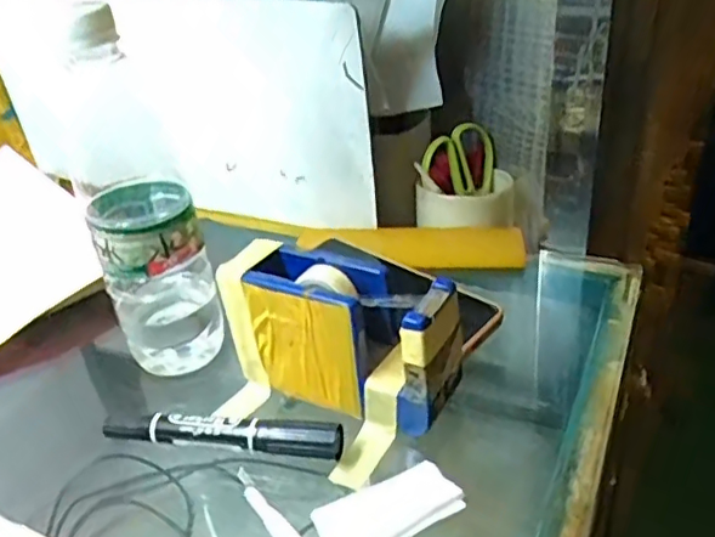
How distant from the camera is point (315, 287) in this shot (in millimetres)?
371

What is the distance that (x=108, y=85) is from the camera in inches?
24.82

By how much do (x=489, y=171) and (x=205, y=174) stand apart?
0.267 m

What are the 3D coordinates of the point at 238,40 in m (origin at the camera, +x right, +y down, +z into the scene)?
(-0.096, -0.183, 0.546)

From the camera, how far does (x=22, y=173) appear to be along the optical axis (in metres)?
0.621

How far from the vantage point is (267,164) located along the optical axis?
1.992ft

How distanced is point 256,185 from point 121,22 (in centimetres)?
18.1

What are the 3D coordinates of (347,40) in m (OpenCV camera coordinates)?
(-0.007, -0.165, 0.491)

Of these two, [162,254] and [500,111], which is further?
[500,111]

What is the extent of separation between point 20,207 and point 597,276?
0.478 metres

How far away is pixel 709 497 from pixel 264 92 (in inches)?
55.16

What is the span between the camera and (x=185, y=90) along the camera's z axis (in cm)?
60.3

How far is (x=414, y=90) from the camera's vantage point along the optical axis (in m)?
0.572

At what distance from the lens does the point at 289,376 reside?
404 millimetres

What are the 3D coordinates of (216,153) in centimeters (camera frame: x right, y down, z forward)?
(-13.0, -10.6, 62.8)

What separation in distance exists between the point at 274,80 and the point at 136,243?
0.718 feet

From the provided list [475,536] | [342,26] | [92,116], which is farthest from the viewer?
[92,116]

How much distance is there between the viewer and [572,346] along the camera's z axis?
577 millimetres

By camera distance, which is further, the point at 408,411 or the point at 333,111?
the point at 333,111

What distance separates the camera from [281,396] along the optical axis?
0.419 metres

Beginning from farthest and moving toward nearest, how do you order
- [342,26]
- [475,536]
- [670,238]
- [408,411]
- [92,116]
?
[670,238] > [92,116] > [475,536] > [342,26] > [408,411]

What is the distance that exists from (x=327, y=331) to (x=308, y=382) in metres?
0.043

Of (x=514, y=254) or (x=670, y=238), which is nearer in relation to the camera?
(x=514, y=254)
